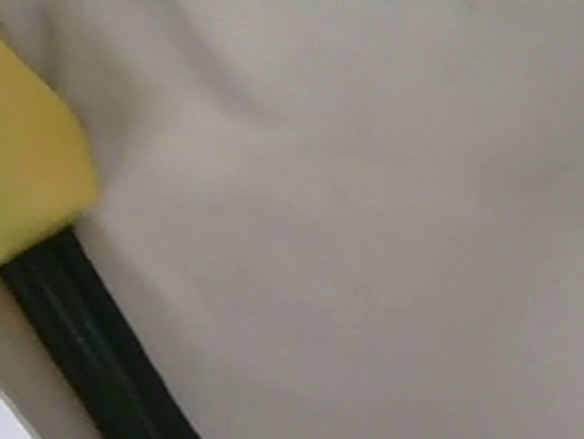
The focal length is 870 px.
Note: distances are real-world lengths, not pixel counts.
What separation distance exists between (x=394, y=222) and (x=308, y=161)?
20 mm

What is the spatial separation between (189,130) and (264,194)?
0.73 inches

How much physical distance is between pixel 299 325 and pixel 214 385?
0.073 ft

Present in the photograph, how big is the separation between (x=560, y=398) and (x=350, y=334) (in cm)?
4.2

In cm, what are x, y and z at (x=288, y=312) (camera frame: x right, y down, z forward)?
(-0.1, 1.8, 16.2)

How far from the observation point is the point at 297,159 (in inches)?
6.48

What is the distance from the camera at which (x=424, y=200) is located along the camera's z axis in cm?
16.1

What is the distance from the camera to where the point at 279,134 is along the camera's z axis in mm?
164

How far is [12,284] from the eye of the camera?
0.173 metres

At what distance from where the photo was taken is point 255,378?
165mm

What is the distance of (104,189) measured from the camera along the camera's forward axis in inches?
6.83

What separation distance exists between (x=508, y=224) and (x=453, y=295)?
0.017m

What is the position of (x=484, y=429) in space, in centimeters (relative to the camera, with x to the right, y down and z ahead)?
(3.6, 4.0, 15.9)

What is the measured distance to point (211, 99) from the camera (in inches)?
6.54

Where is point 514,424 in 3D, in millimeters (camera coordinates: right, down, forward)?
(42, 39, 159)

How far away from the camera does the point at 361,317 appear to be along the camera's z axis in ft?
0.514

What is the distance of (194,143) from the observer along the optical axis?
6.63 inches
